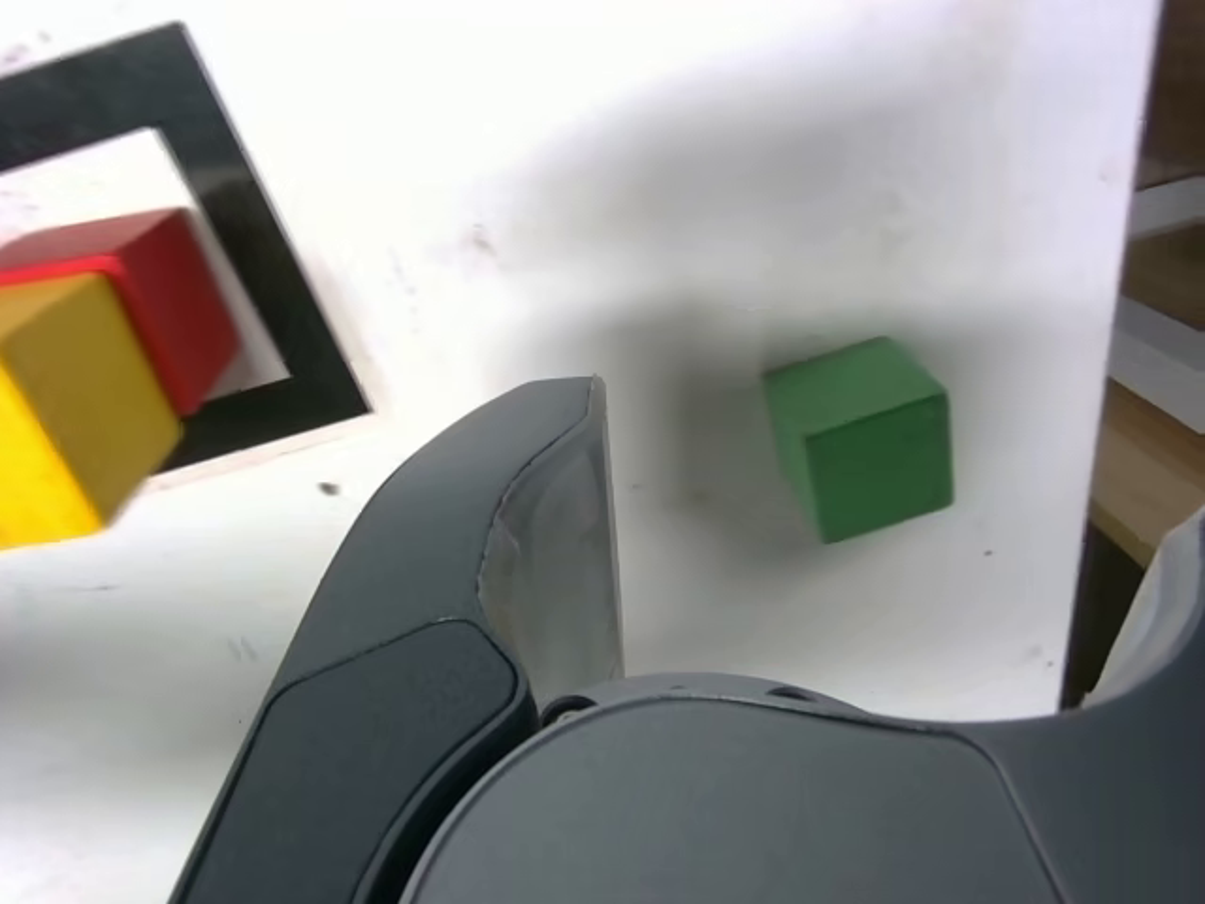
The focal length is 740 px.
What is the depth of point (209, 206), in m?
0.188
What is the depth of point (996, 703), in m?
0.330
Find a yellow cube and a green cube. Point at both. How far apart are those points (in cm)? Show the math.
Yellow cube: pixel (89, 424), depth ≈ 14.2 cm
Green cube: pixel (859, 415), depth ≈ 19.6 cm
Offset across the image ≈ 16.9 cm
Depth offset = 19.6 - 14.2 = 5.4 cm
Straight-line distance = √(offset across the image² + depth offset²) = √(16.9² + 5.4²) = 17.7 cm
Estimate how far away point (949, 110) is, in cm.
19.4
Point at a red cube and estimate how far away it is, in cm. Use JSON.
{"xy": [147, 255], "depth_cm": 16.7}
